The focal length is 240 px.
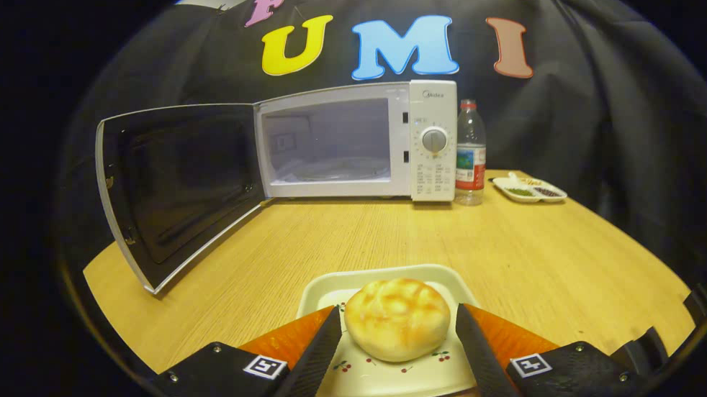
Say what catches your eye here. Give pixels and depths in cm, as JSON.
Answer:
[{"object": "red label", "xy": [471, 154], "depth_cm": 37.2}, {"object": "round dial", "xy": [434, 141], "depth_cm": 35.1}, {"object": "round golden-brown bread bun", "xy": [397, 318], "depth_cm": 12.4}]

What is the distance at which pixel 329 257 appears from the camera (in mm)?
285

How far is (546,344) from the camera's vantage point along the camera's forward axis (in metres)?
0.057

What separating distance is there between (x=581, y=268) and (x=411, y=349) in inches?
8.97

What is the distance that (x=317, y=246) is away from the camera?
1.038 feet

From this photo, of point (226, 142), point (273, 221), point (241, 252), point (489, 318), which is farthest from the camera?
point (273, 221)

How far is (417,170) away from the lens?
387 millimetres

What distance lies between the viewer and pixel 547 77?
1.556 feet

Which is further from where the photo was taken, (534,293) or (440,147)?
(440,147)

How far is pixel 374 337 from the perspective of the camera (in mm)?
121

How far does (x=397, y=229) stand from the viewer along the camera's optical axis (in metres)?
0.340

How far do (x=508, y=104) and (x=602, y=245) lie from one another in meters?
0.585

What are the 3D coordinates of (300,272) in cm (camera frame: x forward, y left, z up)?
(25.6, 6.4, -9.5)

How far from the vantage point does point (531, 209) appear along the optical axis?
1.124 feet

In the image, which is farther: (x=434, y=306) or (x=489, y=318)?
(x=434, y=306)

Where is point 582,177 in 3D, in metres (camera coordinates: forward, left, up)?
(0.515, -0.756, 0.109)

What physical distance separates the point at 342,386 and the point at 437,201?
1.187ft

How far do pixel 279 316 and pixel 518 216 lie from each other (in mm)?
387
